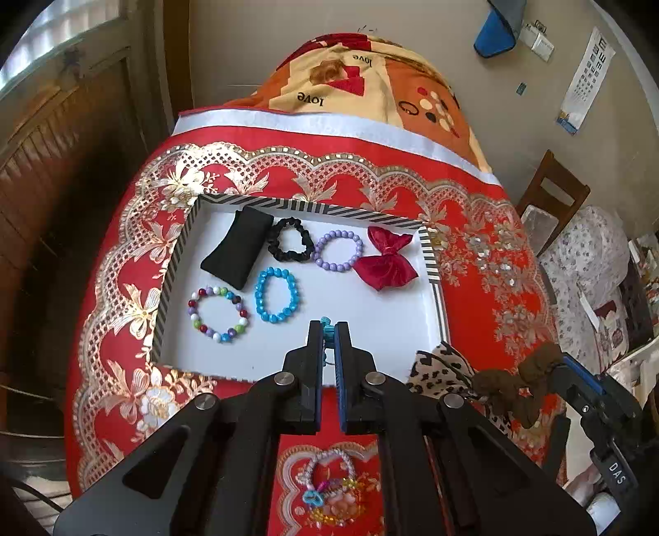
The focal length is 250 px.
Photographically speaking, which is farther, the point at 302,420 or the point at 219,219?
the point at 219,219

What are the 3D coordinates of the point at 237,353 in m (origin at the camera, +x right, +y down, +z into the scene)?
(-0.095, 0.089, 0.252)

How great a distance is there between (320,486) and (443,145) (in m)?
0.591

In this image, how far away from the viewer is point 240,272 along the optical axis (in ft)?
0.902

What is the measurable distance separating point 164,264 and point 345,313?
0.240 metres

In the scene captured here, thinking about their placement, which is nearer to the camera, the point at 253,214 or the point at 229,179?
the point at 253,214

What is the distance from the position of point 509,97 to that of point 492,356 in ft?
2.625

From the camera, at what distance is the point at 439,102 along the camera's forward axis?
0.486 meters

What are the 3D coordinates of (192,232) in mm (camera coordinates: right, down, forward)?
(-171, -49, 293)

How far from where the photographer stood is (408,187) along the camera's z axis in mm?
417

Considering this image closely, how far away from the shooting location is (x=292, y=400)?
0.072 m

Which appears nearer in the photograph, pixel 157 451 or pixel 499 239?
pixel 157 451

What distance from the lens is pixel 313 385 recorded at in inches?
3.04

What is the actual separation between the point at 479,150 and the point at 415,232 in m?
0.402

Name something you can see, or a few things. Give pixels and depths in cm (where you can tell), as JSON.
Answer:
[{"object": "black pouch", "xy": [239, 252], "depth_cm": 28.0}, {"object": "purple bead bracelet", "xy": [339, 250]}, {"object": "blue bracelet", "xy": [277, 294]}, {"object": "red bow", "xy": [385, 262], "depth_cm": 32.4}, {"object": "black scrunchie", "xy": [288, 240], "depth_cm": 33.3}, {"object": "multicoloured bracelet", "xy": [218, 316]}]

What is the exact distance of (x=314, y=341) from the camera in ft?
0.340

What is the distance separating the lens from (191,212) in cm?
28.7

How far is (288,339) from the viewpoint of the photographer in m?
0.272
